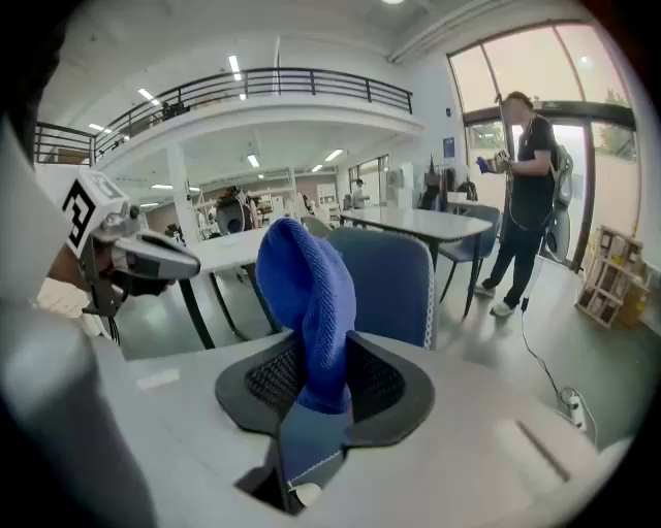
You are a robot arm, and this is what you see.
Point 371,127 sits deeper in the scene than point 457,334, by 188 centimeters.
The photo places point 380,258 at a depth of 31 centimeters.
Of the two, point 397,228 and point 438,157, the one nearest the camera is point 397,228.
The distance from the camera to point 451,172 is 254 centimeters.
